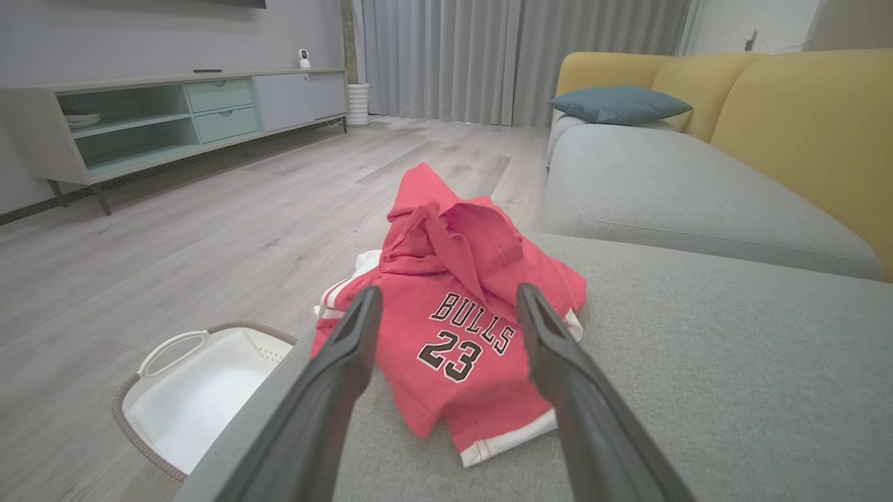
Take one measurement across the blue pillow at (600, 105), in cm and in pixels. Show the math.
Actual size ≈ 63.9 cm
Edges: (551, 105), (690, 105)
Size in pixels = 690 − 551 = 139 px
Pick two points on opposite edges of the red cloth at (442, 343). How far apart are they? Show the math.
Actual size ≈ 14.3 cm
Edges: (399, 409), (517, 231)
Size in pixels = √((517 − 399)² + (409 − 231)²) = 214 px
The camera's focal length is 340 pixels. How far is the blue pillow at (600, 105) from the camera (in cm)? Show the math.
Depth = focal length × actual size / size in pixels = 340 × 63.9 / 139 = 156.3 cm
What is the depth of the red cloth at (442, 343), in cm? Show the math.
Depth = focal length × actual size / size in pixels = 340 × 14.3 / 214 = 22.7 cm
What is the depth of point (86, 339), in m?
0.79
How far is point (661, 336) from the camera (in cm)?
29.0
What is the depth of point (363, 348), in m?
0.08
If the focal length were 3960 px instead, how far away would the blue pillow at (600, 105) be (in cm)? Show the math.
Depth = focal length × actual size / size in pixels = 3960 × 63.9 / 139 = 1820.5 cm
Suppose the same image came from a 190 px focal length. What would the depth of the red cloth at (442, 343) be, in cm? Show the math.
Depth = focal length × actual size / size in pixels = 190 × 14.3 / 214 = 12.7 cm
